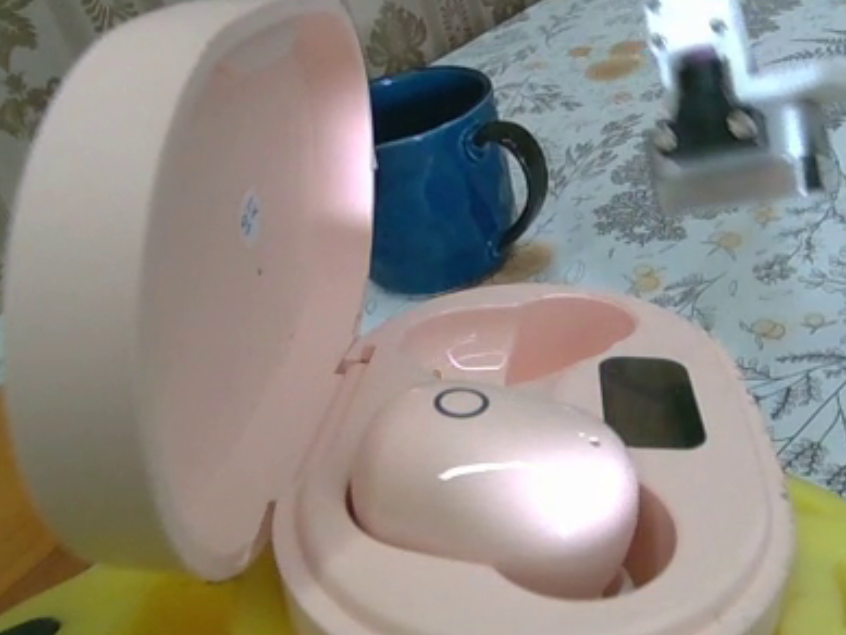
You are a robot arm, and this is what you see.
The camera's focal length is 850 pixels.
What depth does the camera see the pale earbud near (507, 479) at? Tell me briefly.

Approximately 2.2 inches.

Need depth of the pink charging case near (194, 381) from the camera. Tell me briefly.

About 2.5 inches.

How far is the blue mug near (449, 222) from the pink charging case near (194, 381)? Tell me briefly.

I get 12.8 inches.

If I'm looking through this camera, how far away is the blue mug near (449, 222)? Tell me briefly.

Its depth is about 15.3 inches.

How long is it, the pale earbud near (507, 479)? Tell me briefly.

It's 0.8 inches long.

